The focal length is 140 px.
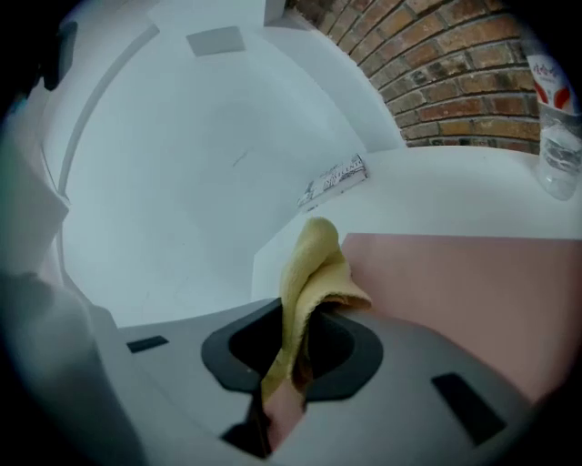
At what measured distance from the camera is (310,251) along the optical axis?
0.326ft

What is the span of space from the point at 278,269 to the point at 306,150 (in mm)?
483

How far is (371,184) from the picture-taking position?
1.006 feet

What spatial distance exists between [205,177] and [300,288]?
23.63 inches

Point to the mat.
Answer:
(455, 281)

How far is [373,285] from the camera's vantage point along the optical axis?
4.17 inches

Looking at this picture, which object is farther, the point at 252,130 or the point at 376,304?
the point at 252,130

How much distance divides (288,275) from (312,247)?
0.027m

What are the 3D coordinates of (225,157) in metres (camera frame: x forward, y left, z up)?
(0.480, 0.269, 0.301)

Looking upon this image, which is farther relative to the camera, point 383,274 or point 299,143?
point 299,143

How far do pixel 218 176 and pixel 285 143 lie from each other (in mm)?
302

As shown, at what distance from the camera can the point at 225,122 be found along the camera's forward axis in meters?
0.430

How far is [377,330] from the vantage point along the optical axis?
5.4cm

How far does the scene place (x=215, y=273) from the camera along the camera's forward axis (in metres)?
0.632

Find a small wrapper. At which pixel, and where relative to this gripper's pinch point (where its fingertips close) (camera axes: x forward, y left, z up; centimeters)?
(331,181), offset (29.4, -12.5, 20.8)

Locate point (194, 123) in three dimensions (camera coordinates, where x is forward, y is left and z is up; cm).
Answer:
(39.9, 40.2, 44.2)

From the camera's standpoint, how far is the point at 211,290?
2.172 feet

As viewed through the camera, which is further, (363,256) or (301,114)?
(301,114)

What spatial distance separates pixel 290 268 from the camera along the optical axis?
0.320 feet

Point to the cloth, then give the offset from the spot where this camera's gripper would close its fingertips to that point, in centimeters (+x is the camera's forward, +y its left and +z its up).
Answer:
(315, 265), offset (-0.9, -2.3, 2.9)
